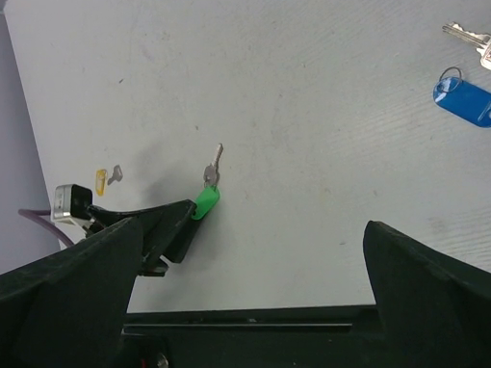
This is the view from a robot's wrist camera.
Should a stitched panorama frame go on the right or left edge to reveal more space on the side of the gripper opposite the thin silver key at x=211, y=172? right
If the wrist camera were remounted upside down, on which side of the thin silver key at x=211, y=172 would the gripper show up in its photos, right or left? left
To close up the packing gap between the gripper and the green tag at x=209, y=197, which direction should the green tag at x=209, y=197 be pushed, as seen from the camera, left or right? right
